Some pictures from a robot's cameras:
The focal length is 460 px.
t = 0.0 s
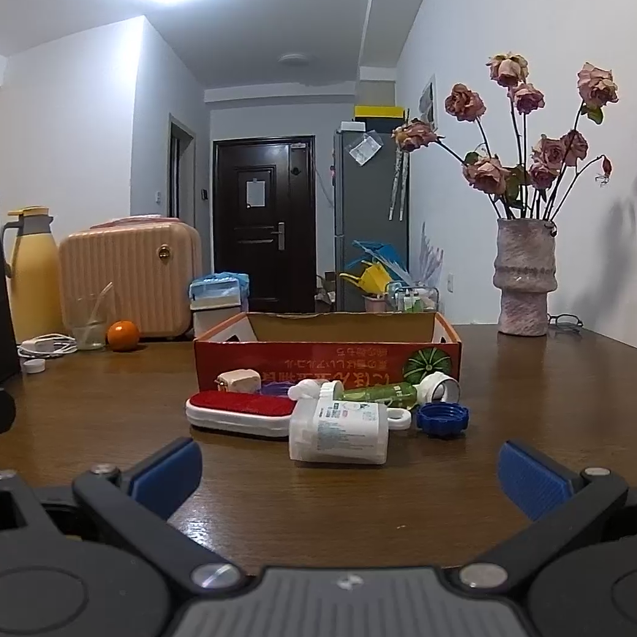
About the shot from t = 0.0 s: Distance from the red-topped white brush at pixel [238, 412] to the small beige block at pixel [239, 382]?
around 6.9 centimeters
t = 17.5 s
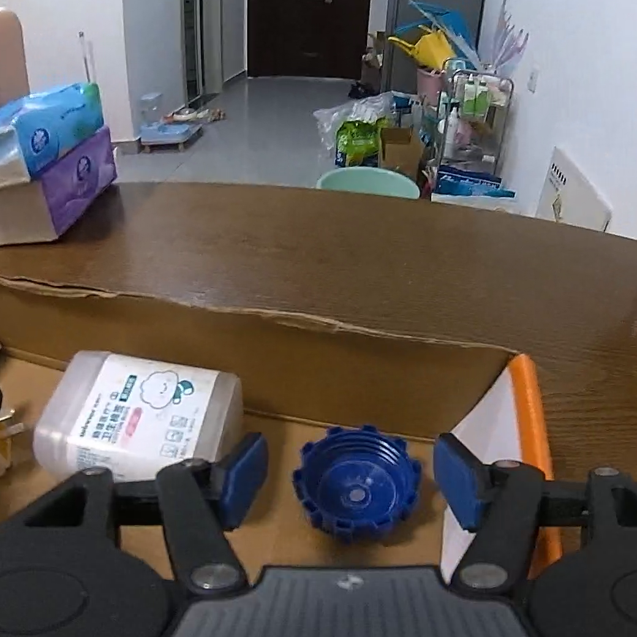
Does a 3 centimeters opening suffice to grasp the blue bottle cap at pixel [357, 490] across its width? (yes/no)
no
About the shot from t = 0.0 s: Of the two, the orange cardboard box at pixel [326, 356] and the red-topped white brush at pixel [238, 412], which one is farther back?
the orange cardboard box
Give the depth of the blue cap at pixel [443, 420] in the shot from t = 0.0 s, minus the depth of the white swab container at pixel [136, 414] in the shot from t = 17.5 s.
25.8 centimeters
